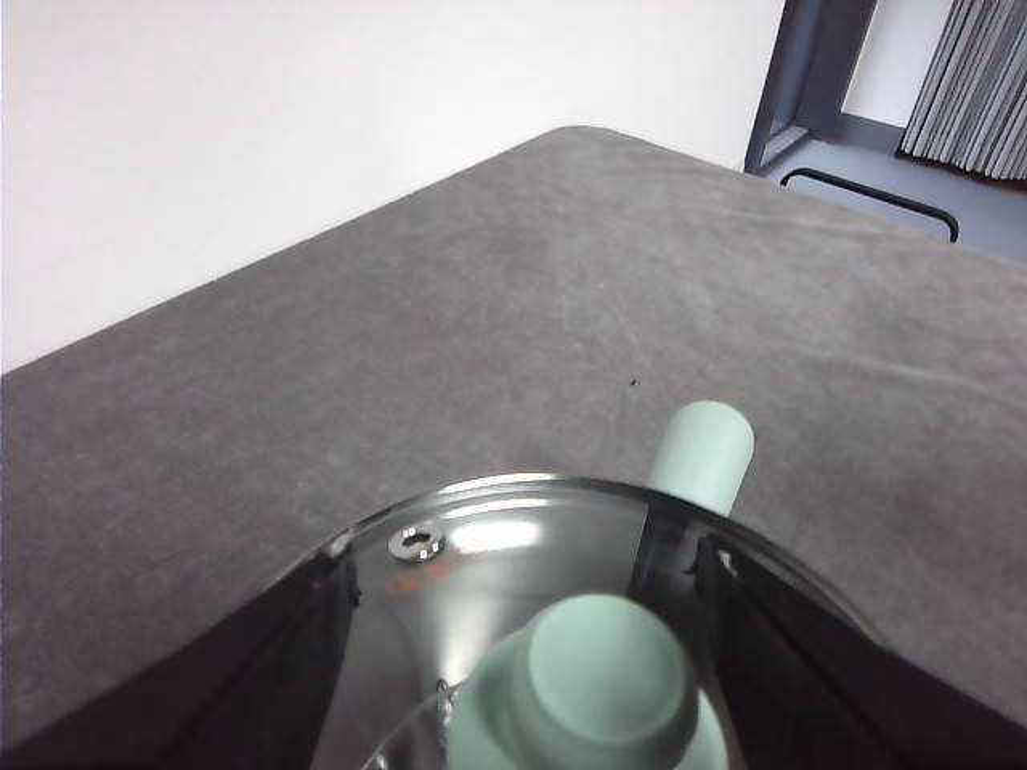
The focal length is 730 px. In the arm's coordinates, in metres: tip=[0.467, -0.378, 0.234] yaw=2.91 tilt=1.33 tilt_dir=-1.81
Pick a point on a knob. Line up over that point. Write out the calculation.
Knob: at (586, 690)
Going straight down, the gripper lands at: (530, 607)
Gap right in the picture ≈ 0.008 m
Gap up in the picture ≈ -0.020 m
Picture right, in the arm's axes = (cos(yaw), sin(yaw)) = (cos(2.91), sin(2.91)) = (-0.973, 0.230)
Picture up, in the arm's axes = (-sin(yaw), cos(yaw)) = (-0.230, -0.973)
Move = gap right * picture right + gap up * picture up = 0.008 * (-0.973, 0.230) + (-0.020) * (-0.230, -0.973) = (-0.003, 0.021) m
New position = tip + move = (0.467, -0.378) + (-0.003, 0.021) = (0.464, -0.357) m
Distance to move = sqrt((-0.003)^2 + 0.021^2) = 0.021 m
Already lined up (within 0.02 m)? 0.021 >= 0.02, so no
